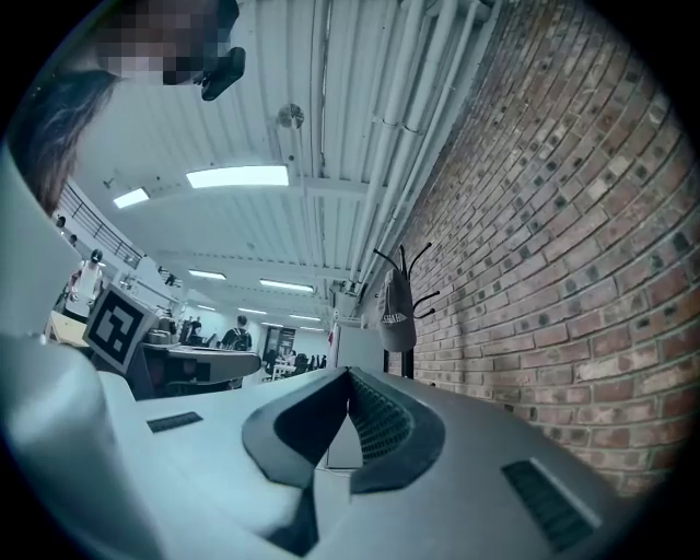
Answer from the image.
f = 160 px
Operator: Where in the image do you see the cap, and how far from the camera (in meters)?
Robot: column 397, row 312, 0.52 m
